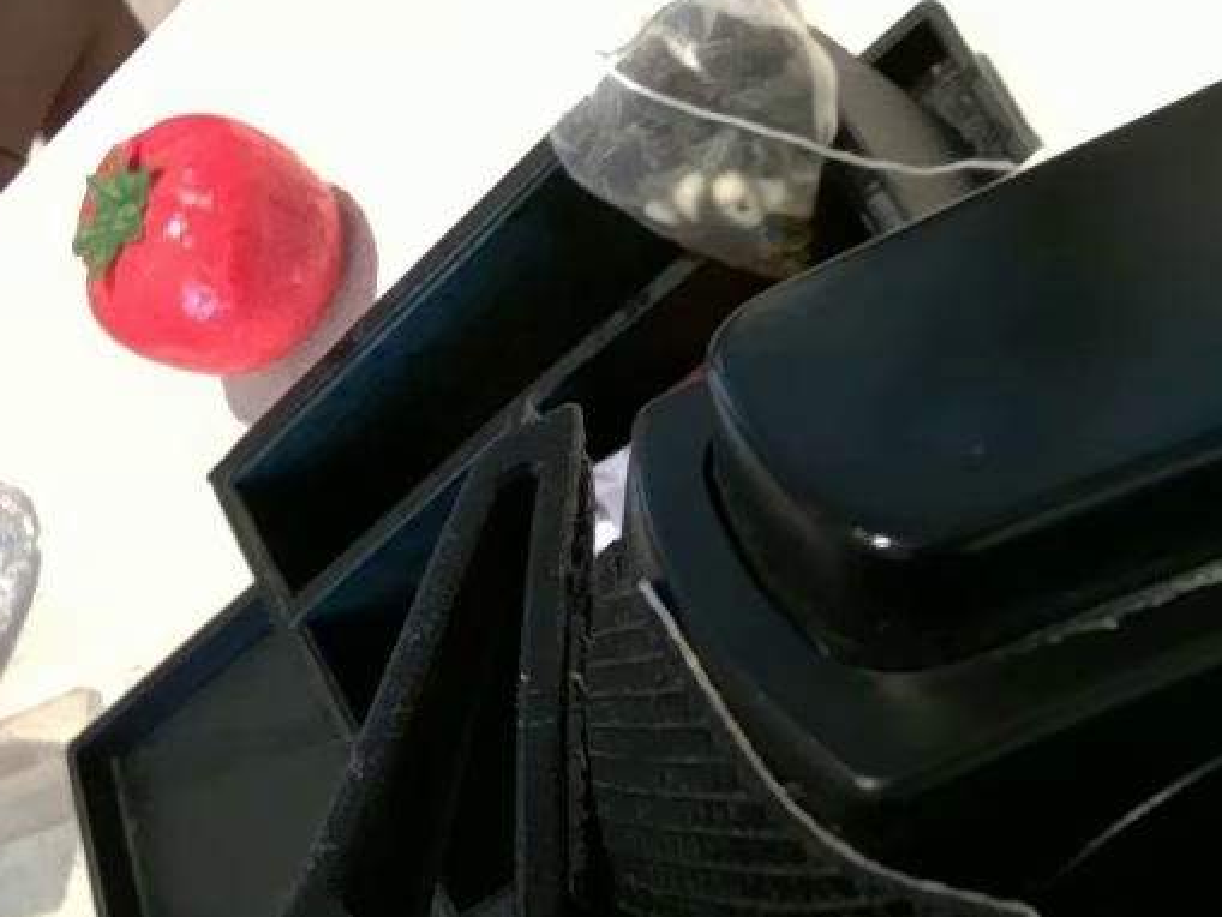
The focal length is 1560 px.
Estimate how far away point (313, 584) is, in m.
0.34
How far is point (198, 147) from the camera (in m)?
0.45
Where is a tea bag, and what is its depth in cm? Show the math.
Pixel: (714, 121)
Edge pixels: (633, 36), (813, 216)
Size in pixels = √((813 - 633)² + (216 - 36)²) = 255 px
Actual size ≈ 4.4 cm
Depth = focal length × actual size / size in pixels = 1560 × 4.4 / 255 = 26.9 cm
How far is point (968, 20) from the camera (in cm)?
34.7
